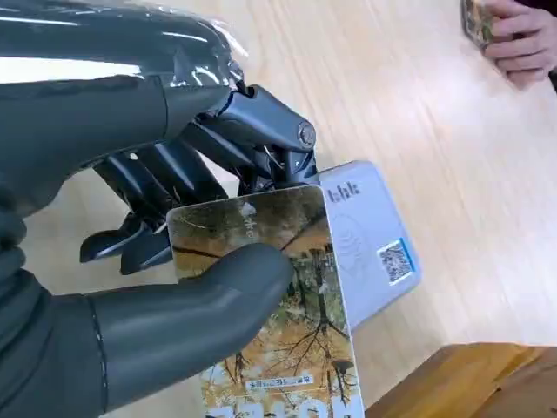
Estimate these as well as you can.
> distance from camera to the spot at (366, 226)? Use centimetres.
20.2
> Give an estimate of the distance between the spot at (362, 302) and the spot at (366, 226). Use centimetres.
4.0
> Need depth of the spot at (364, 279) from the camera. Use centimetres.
19.3
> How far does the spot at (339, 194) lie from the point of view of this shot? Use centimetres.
19.9
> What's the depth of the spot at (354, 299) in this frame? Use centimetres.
18.8
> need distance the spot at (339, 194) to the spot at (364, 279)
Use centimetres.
4.6
